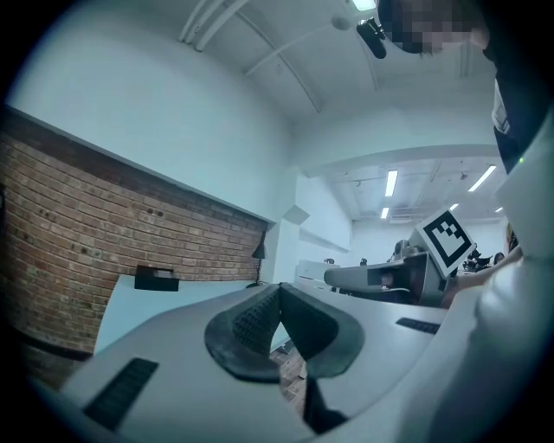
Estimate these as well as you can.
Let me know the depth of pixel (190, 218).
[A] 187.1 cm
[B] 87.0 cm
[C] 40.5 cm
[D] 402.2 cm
B
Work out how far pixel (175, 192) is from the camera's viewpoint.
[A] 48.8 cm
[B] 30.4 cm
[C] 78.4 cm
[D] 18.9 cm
C
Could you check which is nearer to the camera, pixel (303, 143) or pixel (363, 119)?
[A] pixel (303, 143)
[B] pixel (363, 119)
B
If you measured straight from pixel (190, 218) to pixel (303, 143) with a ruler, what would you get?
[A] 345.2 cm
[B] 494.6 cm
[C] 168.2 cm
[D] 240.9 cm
C
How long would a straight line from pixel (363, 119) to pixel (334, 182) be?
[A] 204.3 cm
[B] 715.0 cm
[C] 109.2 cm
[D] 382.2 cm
A
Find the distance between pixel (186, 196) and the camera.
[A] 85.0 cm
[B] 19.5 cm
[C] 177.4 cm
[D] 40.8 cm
A
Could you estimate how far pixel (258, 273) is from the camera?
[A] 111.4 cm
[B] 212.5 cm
A
